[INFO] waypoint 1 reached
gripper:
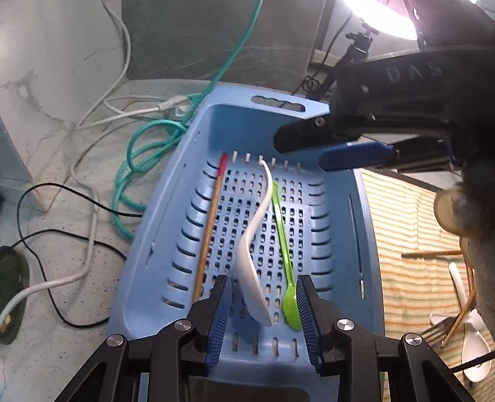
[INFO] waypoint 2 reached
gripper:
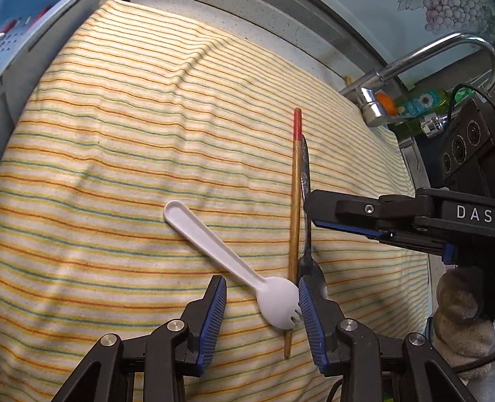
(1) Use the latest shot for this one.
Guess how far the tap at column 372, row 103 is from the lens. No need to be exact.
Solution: 31 centimetres
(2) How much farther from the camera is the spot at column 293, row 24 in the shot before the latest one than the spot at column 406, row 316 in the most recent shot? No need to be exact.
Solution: 7 centimetres
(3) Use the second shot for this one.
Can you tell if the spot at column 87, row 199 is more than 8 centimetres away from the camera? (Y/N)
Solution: Y
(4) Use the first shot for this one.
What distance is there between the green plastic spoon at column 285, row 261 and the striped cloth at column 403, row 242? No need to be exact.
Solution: 15 centimetres
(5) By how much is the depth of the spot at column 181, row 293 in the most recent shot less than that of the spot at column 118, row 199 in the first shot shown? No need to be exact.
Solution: 14 centimetres
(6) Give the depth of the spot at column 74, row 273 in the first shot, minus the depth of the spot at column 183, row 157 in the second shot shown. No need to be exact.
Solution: 6 centimetres
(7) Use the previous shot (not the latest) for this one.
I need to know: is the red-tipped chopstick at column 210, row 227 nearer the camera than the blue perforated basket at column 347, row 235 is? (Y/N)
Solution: N
